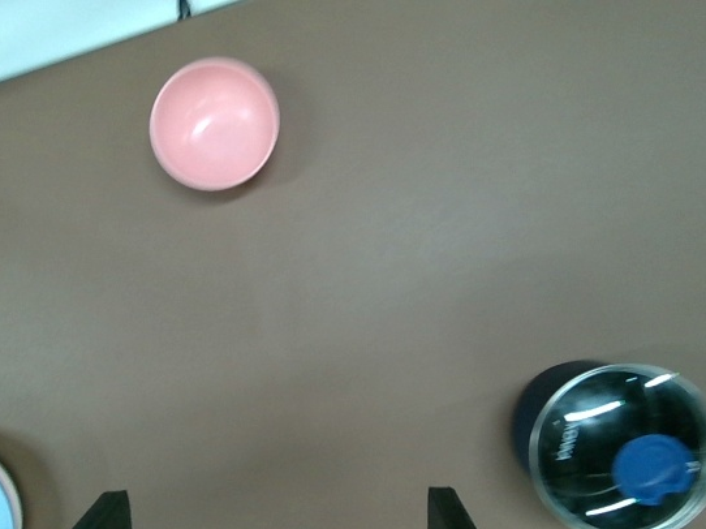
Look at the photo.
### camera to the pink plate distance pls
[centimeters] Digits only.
56.2

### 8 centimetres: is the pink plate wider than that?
Yes

